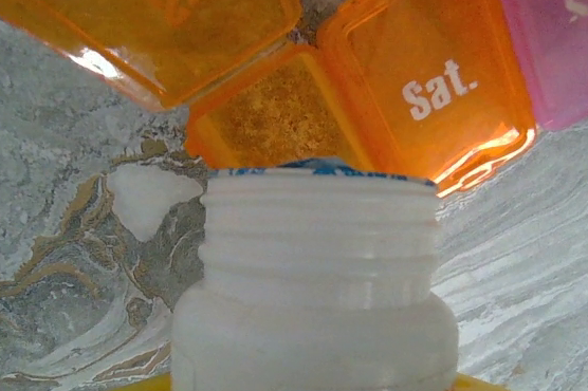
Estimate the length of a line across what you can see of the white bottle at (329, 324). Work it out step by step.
True span ≈ 4.2 cm
Edges: (172, 324), (456, 324)
Span in pixels = 456 - 172 = 284 px
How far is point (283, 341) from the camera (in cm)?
5.1
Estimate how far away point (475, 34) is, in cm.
6.9
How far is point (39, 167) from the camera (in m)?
0.093
